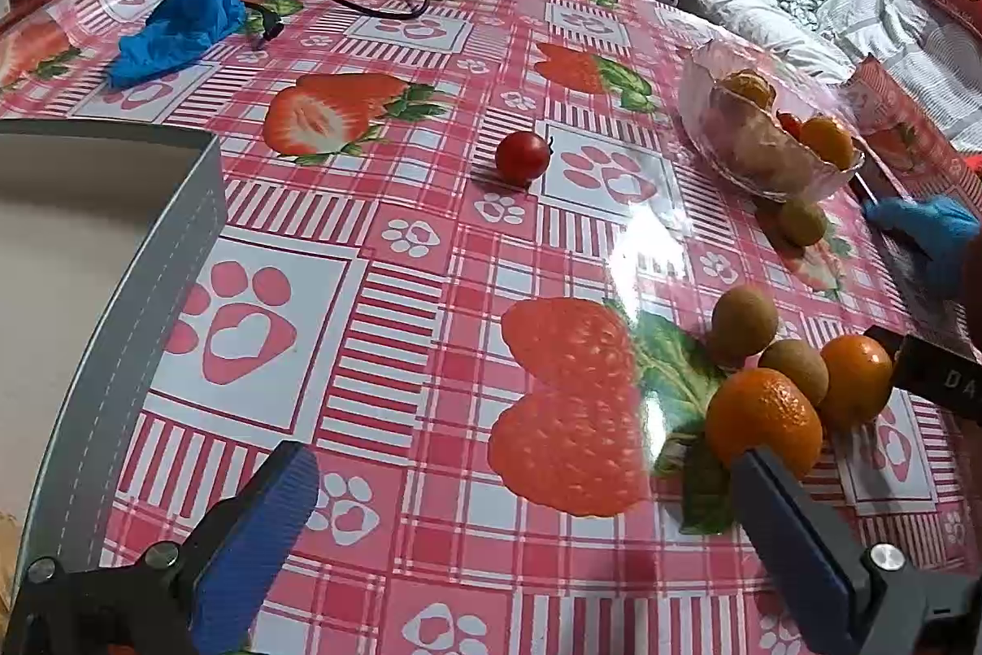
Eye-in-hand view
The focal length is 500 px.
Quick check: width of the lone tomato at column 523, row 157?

24 mm

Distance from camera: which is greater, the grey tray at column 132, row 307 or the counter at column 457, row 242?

The counter

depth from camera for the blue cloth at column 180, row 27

210 mm

